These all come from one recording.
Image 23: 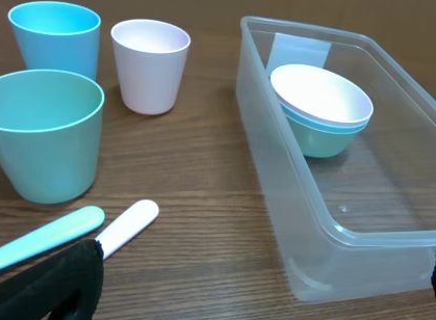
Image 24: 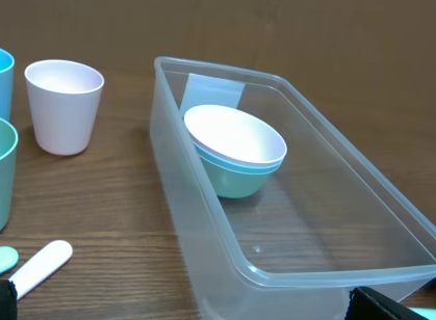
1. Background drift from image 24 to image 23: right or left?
right
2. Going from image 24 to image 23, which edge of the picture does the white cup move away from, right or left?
left
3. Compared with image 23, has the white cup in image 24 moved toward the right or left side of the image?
left
